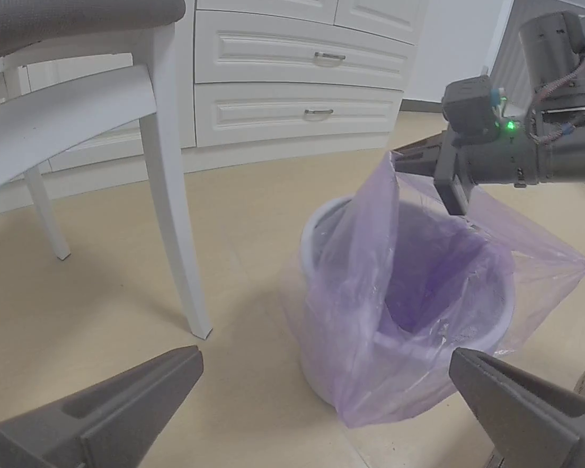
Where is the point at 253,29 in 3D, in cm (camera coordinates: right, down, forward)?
(-11.2, -51.5, 59.3)

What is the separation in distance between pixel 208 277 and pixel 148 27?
441 millimetres

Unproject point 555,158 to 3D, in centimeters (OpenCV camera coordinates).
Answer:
(21.0, -5.9, 15.6)

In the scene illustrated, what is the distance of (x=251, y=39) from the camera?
60.8cm

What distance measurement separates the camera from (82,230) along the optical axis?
0.57m

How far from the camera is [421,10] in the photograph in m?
0.74

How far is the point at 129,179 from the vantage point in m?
0.72

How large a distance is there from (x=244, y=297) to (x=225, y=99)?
1.729 feet

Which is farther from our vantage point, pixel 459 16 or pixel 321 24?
pixel 459 16

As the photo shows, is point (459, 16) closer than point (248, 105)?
No

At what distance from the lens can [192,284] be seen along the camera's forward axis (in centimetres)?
33.7

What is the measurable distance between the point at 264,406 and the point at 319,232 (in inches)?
10.25

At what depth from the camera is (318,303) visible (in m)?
0.21

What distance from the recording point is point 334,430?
0.33 m

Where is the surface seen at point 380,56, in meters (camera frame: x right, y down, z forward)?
(0.291, -0.610, 0.800)

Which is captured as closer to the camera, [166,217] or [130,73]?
[130,73]

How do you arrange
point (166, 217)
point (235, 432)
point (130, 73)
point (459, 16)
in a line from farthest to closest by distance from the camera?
point (459, 16) → point (235, 432) → point (166, 217) → point (130, 73)

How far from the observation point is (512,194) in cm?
97.0

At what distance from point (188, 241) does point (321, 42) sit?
0.71 metres

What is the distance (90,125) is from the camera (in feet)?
0.48

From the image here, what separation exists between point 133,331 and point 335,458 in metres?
0.36

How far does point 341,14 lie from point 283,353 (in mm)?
879

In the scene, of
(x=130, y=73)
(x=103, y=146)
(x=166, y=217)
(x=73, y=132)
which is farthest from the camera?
(x=103, y=146)
